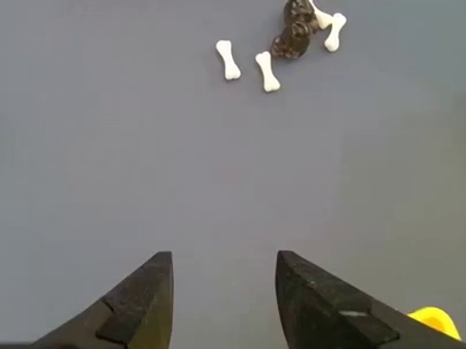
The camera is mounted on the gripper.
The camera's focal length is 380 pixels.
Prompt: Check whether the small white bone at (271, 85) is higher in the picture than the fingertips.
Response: yes

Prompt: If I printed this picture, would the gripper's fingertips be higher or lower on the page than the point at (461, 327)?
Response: higher

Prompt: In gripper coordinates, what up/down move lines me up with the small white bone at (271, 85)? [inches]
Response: 1.8 up

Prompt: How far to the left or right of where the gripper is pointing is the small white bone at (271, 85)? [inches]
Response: 1.4 to the right

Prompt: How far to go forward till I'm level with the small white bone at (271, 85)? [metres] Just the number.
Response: 0.144

